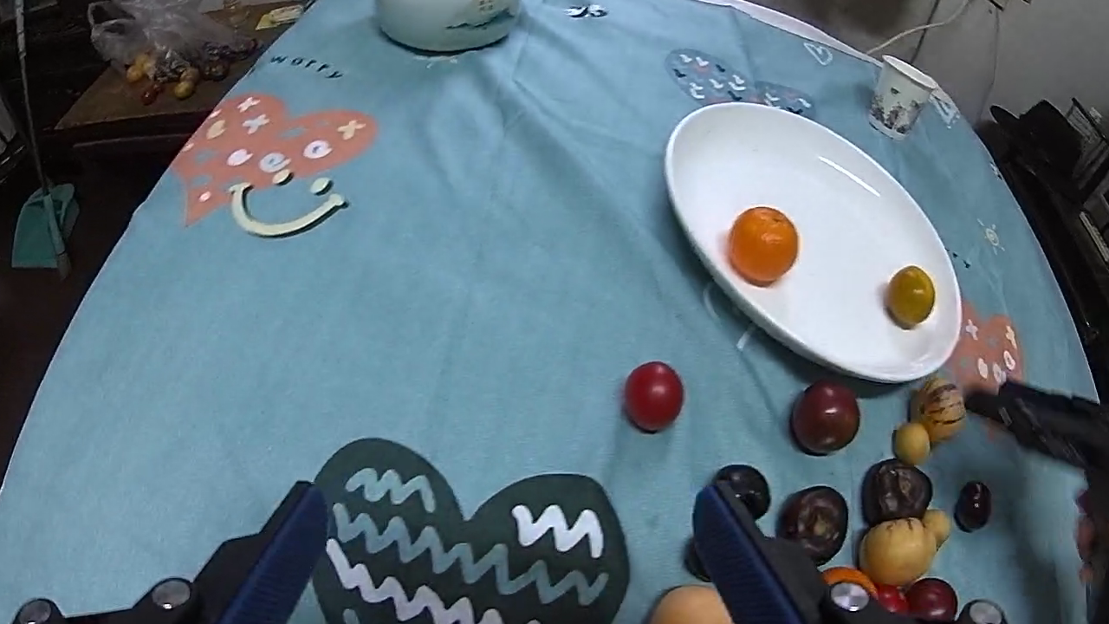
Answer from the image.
Operator: If the picture were mirrored top-to-bottom, would the small round red fruit at column 655, row 392 then sit nearer the bottom edge than the orange at column 761, row 236?
Robot: no
Operator: If a depth cutoff kept only the closer of the small round red fruit at column 655, row 392 and the cup, would the small round red fruit at column 655, row 392 be cut out?
Robot: no
Operator: A scanner reads this picture one horizontal line at a time, beginning with the bottom line. Which of the small round red fruit at column 655, row 392 or the orange at column 761, row 236 does it reach first?
Robot: the small round red fruit
Operator: Would a rightward swipe starting at the small round red fruit at column 655, row 392, as seen by the camera, head toward the cup?
Robot: yes
Operator: From the middle of the image, which direction, left or right, should a sideways sweep go so that it meets the cup on its way to the border?
Robot: right
Operator: On a centred gripper, which side is a bumper pad against the orange at column 761, row 236 least needed, right or left?
Robot: left
